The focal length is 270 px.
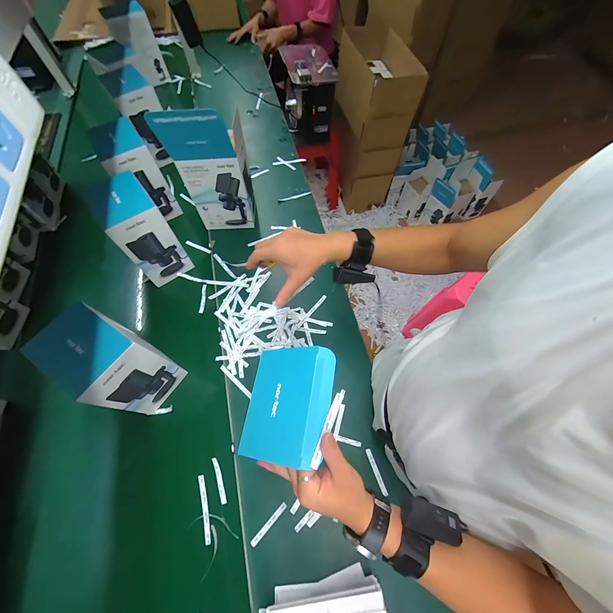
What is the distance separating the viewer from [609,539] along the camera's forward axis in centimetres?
18.6

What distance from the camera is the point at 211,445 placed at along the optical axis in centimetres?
59.0

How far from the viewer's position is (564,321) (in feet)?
0.72

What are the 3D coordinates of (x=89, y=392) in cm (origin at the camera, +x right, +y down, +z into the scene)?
(-34.5, 13.7, 43.3)

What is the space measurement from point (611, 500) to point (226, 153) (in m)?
0.76

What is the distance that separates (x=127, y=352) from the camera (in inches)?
17.96

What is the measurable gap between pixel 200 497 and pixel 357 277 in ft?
1.76

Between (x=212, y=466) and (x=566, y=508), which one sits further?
(x=212, y=466)

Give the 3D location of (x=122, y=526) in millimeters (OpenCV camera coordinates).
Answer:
(-363, 434, 537)

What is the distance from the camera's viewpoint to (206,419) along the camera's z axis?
24.75 inches

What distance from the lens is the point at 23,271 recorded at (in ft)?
2.44

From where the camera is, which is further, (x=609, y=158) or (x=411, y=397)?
(x=411, y=397)

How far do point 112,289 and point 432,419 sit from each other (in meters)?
1.07

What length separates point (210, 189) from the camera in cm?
71.7

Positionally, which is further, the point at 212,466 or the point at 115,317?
the point at 115,317

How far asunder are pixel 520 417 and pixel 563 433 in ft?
0.10

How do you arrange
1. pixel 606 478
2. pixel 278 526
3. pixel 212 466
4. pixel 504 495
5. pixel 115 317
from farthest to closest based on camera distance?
1. pixel 115 317
2. pixel 212 466
3. pixel 278 526
4. pixel 504 495
5. pixel 606 478

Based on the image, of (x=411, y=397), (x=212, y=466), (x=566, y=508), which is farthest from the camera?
(x=212, y=466)

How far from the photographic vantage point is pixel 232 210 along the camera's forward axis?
77.9cm

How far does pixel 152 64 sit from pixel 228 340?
1282 mm

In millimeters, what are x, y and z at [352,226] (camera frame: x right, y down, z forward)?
(296, -514, 1754)

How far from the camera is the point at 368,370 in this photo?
66.1 centimetres

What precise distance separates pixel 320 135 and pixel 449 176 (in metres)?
0.73
